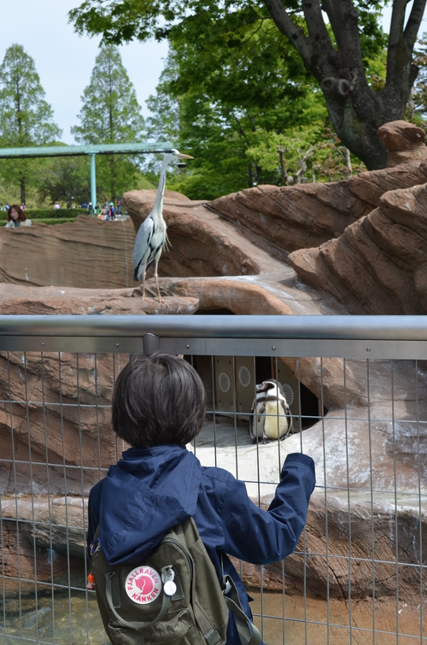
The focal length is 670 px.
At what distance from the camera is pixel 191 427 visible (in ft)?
4.80

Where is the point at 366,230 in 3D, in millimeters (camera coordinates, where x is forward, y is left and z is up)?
(7527, -1710, 1029)

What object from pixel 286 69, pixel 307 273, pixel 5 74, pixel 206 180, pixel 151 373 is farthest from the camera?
pixel 5 74

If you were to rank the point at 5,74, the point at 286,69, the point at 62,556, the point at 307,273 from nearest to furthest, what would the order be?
the point at 62,556 → the point at 307,273 → the point at 286,69 → the point at 5,74

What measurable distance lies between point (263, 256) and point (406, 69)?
388cm

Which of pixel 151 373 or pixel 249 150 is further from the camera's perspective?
pixel 249 150

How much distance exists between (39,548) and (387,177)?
234 inches

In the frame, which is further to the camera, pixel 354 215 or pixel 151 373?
pixel 354 215

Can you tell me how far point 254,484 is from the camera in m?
5.95

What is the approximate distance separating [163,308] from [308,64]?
6242 mm

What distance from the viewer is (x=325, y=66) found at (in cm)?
1070

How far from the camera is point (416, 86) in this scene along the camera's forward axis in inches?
744

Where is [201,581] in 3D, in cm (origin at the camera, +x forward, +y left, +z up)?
(137, 2, -52)

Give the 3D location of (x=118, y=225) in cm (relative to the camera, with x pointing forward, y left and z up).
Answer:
(1310, 185, 189)

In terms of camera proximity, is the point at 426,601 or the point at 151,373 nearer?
the point at 151,373

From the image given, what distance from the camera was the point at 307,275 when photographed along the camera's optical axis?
8023mm

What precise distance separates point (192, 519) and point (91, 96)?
36.9 meters

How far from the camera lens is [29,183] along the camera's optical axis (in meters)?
35.4

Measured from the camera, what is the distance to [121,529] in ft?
4.37

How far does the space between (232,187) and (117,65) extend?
62.6ft

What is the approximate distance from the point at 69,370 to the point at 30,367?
1.60 ft

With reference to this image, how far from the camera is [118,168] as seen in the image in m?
34.3

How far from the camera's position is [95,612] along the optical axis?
200 inches
